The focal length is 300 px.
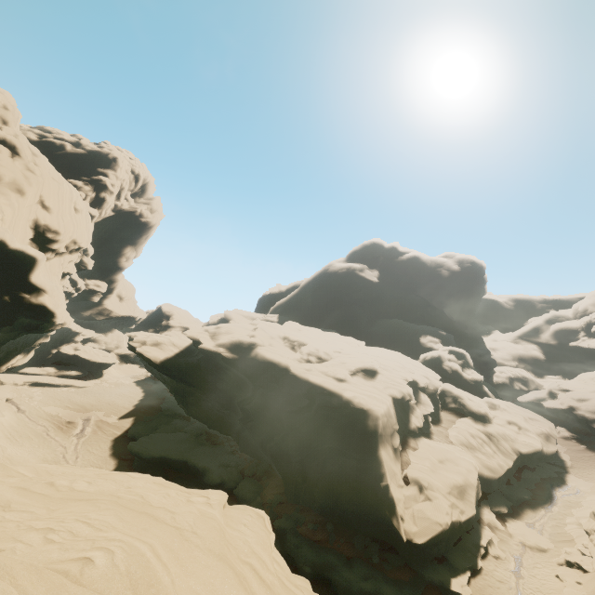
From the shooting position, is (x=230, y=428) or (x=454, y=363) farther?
(x=454, y=363)

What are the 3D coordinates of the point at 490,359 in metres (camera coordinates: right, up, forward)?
(35.75, -11.46, 55.12)

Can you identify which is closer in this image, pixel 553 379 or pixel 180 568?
pixel 180 568

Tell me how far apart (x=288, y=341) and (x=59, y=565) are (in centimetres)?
3082

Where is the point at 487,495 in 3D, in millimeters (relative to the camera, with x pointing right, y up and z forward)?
(16146, -16857, 25266)

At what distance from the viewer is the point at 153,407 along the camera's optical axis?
5159 cm

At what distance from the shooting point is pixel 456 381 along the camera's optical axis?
42.0 meters

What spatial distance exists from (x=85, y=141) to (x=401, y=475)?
70.4 m

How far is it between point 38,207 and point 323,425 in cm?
3857

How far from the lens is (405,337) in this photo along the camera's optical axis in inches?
2208

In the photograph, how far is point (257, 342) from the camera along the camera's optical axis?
103 ft

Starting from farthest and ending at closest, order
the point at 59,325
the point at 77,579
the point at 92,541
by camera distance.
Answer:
the point at 59,325 > the point at 92,541 > the point at 77,579

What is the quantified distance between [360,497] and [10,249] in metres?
33.7

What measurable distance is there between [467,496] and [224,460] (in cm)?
2281

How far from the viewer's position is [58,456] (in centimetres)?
3700

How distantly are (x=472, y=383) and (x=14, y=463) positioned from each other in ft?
186

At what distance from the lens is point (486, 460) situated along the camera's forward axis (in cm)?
2706

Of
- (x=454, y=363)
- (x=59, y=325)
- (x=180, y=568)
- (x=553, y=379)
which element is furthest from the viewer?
(x=553, y=379)

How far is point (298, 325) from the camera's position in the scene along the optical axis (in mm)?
43781

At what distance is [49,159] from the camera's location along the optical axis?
4941cm

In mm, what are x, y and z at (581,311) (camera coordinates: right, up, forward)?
(69991, -3551, 73312)

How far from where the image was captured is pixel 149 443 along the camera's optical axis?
3397cm

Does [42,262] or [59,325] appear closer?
[42,262]
